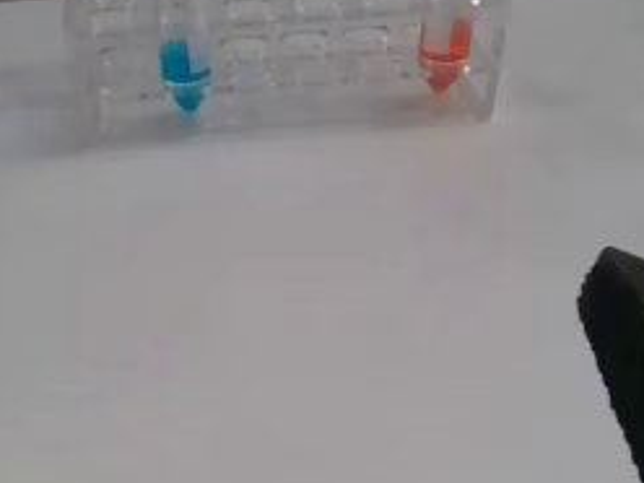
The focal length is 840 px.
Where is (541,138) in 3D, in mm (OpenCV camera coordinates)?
(117, -55, 489)

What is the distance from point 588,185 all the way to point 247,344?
0.672 ft

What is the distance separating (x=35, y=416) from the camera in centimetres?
31.4

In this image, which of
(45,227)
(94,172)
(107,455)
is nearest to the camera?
(107,455)

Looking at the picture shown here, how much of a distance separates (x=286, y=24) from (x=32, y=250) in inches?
7.32

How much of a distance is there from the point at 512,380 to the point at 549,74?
271mm

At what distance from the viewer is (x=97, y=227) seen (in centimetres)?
41.3

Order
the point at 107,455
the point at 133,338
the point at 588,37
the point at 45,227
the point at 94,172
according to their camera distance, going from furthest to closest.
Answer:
the point at 588,37 > the point at 94,172 > the point at 45,227 > the point at 133,338 > the point at 107,455

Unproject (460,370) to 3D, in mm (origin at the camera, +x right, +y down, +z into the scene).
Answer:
(54, 52, 344)

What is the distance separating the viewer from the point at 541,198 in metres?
0.441

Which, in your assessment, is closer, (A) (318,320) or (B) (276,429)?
(B) (276,429)

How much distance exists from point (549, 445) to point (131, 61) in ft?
0.975

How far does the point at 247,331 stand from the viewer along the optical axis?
35.7 cm

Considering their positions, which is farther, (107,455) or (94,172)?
(94,172)

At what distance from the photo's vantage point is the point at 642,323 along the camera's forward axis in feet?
0.360

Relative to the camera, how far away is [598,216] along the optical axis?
0.432 m

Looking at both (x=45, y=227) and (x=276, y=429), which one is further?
(x=45, y=227)

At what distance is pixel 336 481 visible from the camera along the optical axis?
0.298m

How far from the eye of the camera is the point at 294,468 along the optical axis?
11.85 inches

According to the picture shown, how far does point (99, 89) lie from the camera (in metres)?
0.469

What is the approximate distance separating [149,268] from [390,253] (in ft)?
0.370

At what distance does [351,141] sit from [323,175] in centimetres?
3.8

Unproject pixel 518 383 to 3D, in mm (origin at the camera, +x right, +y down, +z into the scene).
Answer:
(75, 56, 340)
